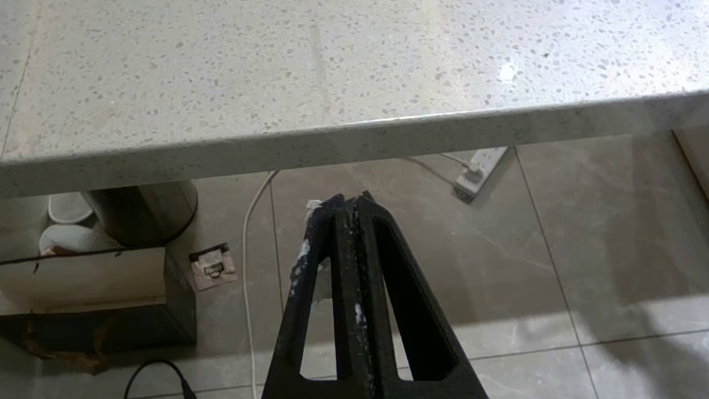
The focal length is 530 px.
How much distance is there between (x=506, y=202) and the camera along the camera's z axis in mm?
1278

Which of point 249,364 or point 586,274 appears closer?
point 249,364

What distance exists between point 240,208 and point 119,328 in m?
0.413

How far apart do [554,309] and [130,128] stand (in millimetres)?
1058

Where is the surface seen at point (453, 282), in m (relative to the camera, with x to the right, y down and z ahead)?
(0.209, 0.182, 1.170)

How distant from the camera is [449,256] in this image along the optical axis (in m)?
1.198

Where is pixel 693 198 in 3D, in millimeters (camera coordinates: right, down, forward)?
(780, 2, 1310)

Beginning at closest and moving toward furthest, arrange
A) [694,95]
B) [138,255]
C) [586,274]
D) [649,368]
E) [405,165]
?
[694,95]
[138,255]
[649,368]
[586,274]
[405,165]

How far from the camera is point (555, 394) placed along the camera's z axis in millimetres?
1065

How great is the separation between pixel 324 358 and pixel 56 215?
664 millimetres

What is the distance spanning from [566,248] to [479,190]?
231 millimetres

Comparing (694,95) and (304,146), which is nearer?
(304,146)

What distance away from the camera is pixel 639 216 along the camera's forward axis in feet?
4.201

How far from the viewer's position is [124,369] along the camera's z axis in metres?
1.012

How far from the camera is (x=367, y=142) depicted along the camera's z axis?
32.1 cm

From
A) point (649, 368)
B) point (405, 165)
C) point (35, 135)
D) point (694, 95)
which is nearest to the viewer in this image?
point (35, 135)

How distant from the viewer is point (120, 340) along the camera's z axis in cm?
95.1

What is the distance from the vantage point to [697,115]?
364 mm

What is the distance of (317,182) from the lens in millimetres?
1275

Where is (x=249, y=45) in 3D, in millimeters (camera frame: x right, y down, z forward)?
(-67, -95, 331)

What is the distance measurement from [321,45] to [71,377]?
3.192 ft

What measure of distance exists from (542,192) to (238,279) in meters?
0.736

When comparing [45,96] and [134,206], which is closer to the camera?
[45,96]
